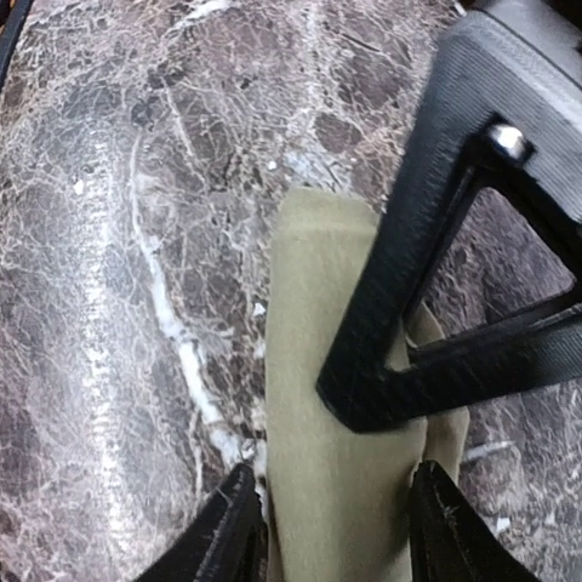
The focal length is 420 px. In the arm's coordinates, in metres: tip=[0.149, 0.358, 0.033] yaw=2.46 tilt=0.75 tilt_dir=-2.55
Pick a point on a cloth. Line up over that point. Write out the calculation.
Cloth: at (340, 481)
Going straight down, the gripper lands at: (334, 502)
Gap right in the image ~ -0.003 m
Gap up in the image ~ 0.008 m
Image right, in the arm's axes = (cos(yaw), sin(yaw)) = (cos(2.46), sin(2.46)) = (-0.777, 0.630)
Image up, in the arm's axes = (-sin(yaw), cos(yaw)) = (-0.630, -0.777)
Move = gap right * image right + gap up * image up = -0.003 * (-0.777, 0.630) + 0.008 * (-0.630, -0.777) = (-0.003, -0.008) m
Target = tip + move = (0.149, 0.358) + (-0.003, -0.008) = (0.146, 0.350) m
Distance to move = sqrt((-0.003)**2 + (-0.008)**2) = 0.009 m
Lined up before the move (within 0.02 m)? 0.009 < 0.02, so yes
